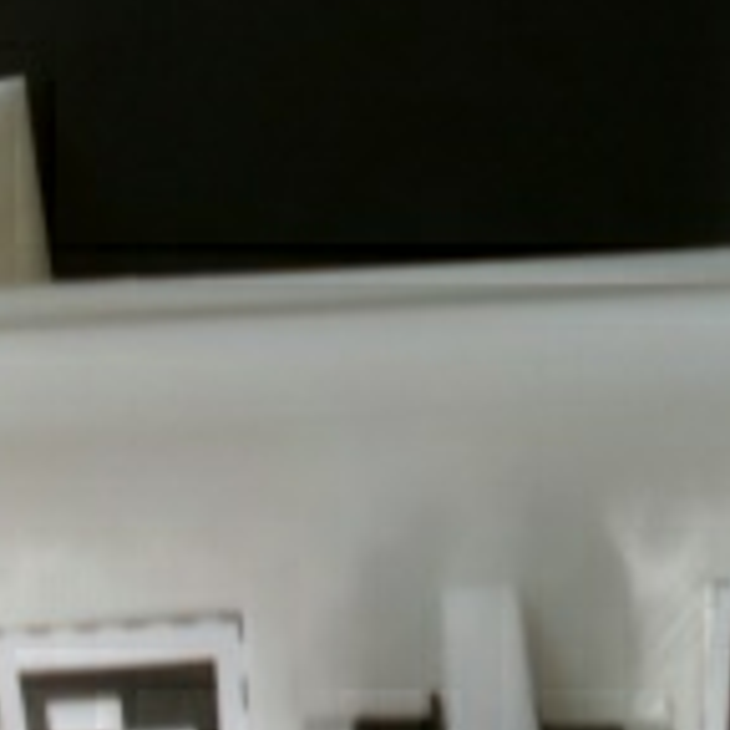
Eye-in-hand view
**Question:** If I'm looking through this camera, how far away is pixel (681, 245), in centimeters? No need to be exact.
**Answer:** 13 cm.

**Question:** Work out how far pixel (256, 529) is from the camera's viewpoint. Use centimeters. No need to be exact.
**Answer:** 11 cm.

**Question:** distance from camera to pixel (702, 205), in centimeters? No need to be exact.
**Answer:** 13 cm.

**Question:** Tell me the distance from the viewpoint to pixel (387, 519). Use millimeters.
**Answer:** 104 mm.

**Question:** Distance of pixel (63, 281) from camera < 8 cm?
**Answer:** No.

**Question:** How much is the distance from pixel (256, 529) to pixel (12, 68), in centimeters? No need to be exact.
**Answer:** 6 cm.

